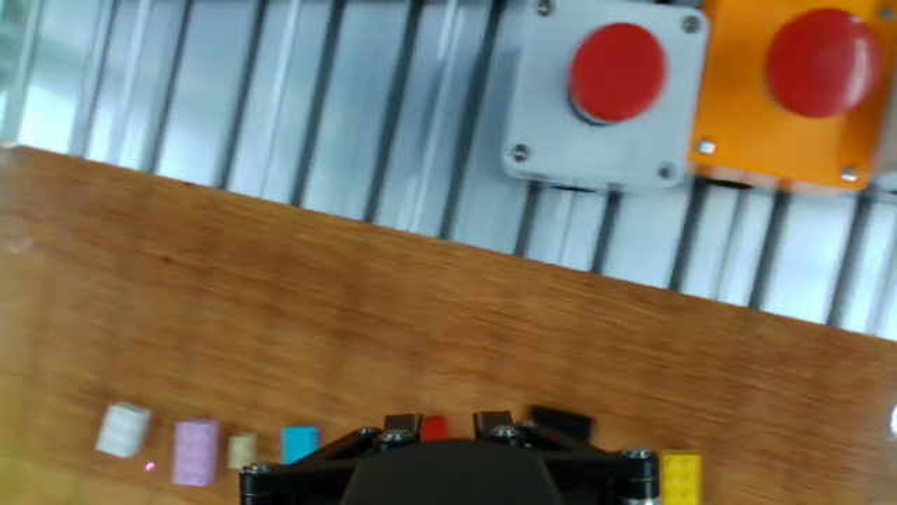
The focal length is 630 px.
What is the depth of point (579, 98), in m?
0.228
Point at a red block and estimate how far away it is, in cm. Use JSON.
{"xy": [436, 427], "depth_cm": 32.1}
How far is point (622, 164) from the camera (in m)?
0.254
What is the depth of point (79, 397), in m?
0.340
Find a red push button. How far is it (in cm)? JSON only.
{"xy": [615, 70], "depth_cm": 22.4}
